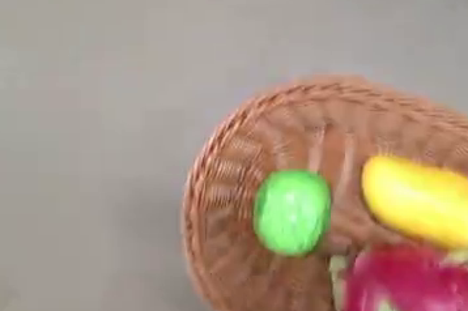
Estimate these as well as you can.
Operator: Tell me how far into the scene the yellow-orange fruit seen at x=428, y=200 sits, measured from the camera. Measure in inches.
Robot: ~16.2 inches
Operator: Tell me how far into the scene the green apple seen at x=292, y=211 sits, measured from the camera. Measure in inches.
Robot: ~16.2 inches
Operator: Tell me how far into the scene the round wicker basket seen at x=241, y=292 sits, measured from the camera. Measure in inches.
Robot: ~18.2 inches
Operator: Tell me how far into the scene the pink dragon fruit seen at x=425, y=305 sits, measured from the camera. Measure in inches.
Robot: ~14.4 inches
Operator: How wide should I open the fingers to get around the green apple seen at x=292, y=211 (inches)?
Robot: ~2.5 inches
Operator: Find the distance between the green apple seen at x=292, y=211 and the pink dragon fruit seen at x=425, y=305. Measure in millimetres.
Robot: ~126 millimetres
